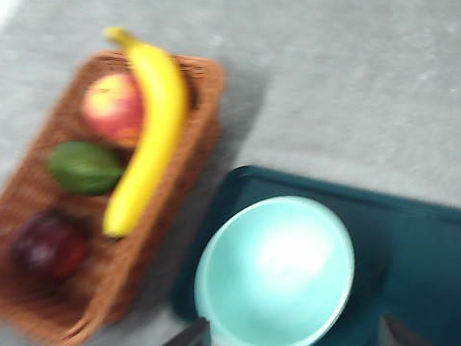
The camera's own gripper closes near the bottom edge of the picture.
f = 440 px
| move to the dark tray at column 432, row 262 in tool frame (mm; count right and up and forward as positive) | 111, -80, 210 |
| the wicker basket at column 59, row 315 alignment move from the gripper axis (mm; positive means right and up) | -211, -147 |
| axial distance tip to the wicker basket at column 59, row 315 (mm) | 238 |
